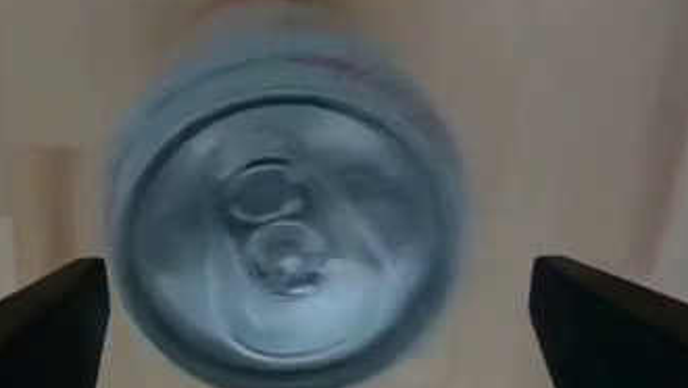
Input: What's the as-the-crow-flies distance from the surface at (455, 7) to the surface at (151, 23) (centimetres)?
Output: Around 9.6 centimetres.
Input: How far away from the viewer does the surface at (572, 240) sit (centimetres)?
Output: Around 25.3 centimetres.
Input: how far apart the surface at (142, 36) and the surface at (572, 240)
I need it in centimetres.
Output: Around 16.4 centimetres.
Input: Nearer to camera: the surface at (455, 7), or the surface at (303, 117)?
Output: The surface at (303, 117).
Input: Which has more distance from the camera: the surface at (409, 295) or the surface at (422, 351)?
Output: The surface at (422, 351).
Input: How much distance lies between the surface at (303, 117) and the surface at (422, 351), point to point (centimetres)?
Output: Around 18.0 centimetres.
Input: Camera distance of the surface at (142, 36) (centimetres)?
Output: Around 20.6 centimetres.
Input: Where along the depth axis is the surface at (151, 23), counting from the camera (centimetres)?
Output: Around 20.5 centimetres.
